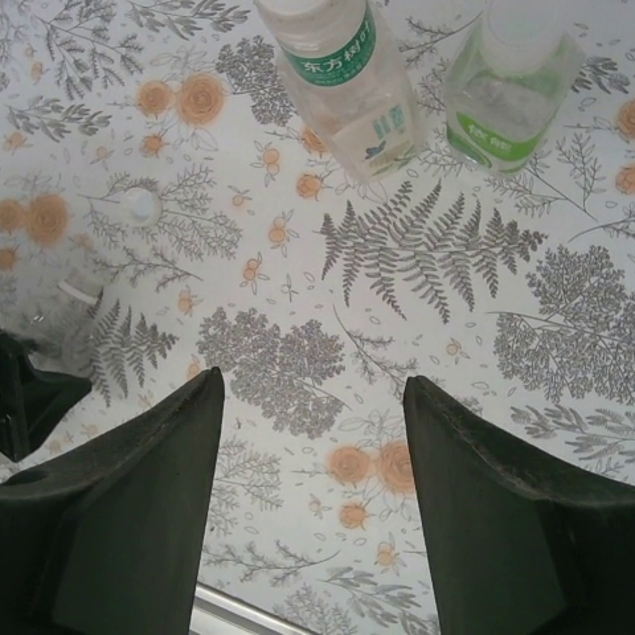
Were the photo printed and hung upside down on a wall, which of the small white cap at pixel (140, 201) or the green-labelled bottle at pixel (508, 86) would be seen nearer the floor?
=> the green-labelled bottle
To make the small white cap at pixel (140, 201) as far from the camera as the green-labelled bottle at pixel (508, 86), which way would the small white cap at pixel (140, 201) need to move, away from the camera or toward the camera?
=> toward the camera
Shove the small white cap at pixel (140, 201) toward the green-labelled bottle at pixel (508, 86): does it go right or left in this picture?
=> right
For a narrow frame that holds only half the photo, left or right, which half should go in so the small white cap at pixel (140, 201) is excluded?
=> right
